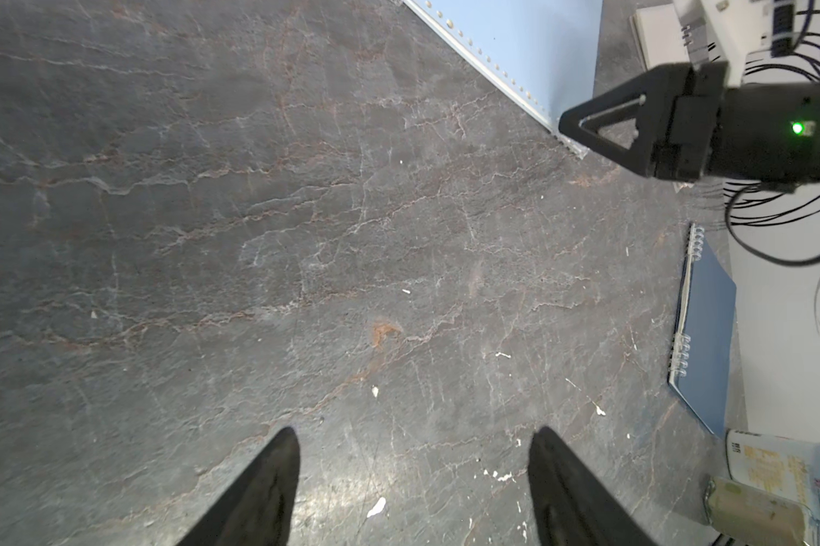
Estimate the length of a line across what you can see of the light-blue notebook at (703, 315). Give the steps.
True span ≈ 21.3 cm
Edge pixels: (696, 414), (709, 245)
Apparent span = √((709 - 696)² + (414 - 245)²) = 169 px
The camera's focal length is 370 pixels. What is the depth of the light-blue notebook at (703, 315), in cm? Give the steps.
Distance = focal length × true span / apparent span = 370 × 21.3 / 169 = 46.6 cm
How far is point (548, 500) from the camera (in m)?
0.081
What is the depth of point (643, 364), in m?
0.372
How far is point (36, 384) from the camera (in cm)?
12.2
